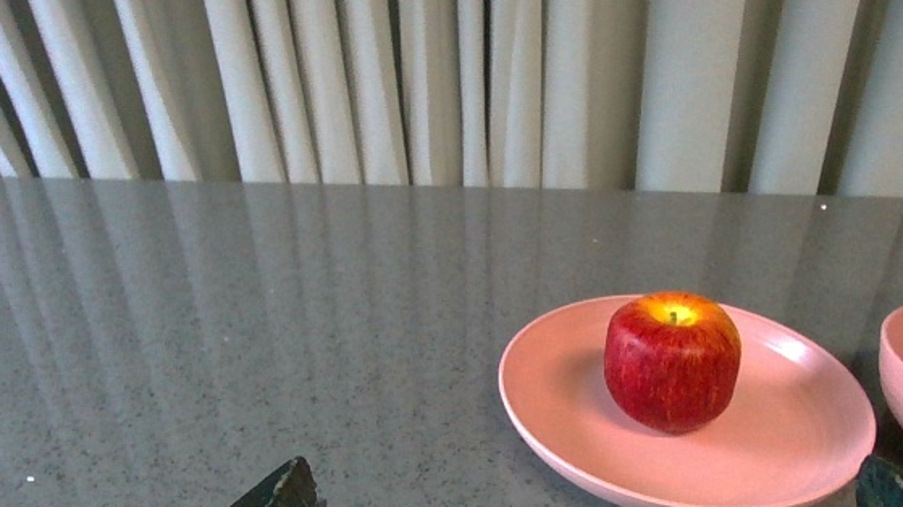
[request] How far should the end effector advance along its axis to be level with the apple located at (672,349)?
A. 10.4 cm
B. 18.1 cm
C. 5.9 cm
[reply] B
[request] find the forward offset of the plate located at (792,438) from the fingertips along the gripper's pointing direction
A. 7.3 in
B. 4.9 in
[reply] A
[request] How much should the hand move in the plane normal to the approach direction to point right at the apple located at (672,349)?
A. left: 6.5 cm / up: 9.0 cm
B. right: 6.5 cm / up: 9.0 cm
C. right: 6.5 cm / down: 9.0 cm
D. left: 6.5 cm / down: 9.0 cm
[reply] C
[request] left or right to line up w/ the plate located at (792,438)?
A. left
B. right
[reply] B
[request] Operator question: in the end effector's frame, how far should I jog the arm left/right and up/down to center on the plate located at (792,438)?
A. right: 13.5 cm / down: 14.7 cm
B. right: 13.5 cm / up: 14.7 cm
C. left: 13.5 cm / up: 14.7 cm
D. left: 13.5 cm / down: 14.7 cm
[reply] A
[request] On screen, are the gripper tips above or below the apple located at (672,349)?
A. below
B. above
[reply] A
